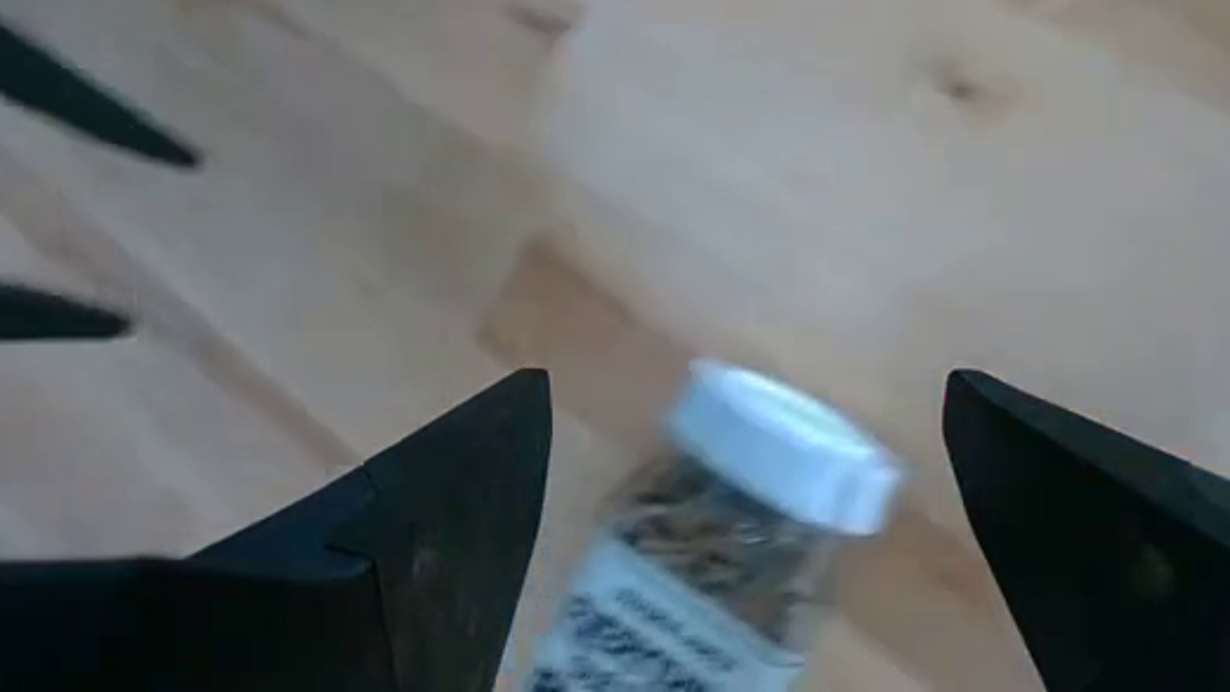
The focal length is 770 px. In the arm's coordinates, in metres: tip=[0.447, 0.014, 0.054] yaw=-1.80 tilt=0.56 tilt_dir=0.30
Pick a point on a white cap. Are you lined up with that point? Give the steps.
White cap: pixel (773, 440)
Where the gripper would land: (814, 387)
Error right in the picture ≈ -0.002 m
Error up in the picture ≈ -0.008 m
Picture right, in the arm's axes = (cos(yaw), sin(yaw)) = (cos(-1.80), sin(-1.80)) = (-0.227, -0.974)
Picture up, in the arm's axes = (-sin(yaw), cos(yaw)) = (0.974, -0.227)
Move = error right × picture right + error up × picture up = -0.002 × (-0.227, -0.974) + (-0.008) × (0.974, -0.227) = (-0.007, 0.004) m
Goal = tip + move = (0.447, 0.014) + (-0.007, 0.004) = (0.440, 0.018) m
Distance to move = √((-0.007)² + 0.004²) = 0.008 m
Lined up (within 0.02 m)? 0.008 < 0.02, so yes
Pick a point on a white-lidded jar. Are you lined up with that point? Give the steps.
White-lidded jar: pixel (699, 598)
Where the gripper would land: (814, 387)
Error right in the picture ≈ -0.014 m
Error up in the picture ≈ -0.035 m
Picture right, in the arm's axes = (cos(yaw), sin(yaw)) = (cos(-1.80), sin(-1.80)) = (-0.227, -0.974)
Picture up, in the arm's axes = (-sin(yaw), cos(yaw)) = (0.974, -0.227)
Move = error right × picture right + error up × picture up = -0.014 × (-0.227, -0.974) + (-0.035) × (0.974, -0.227) = (-0.031, 0.022) m
Goal = tip + move = (0.447, 0.014) + (-0.031, 0.022) = (0.416, 0.036) m
Distance to move = √((-0.031)² + 0.022²) = 0.038 m
Lined up (within 0.02 m)? 0.038 ≥ 0.02, so no
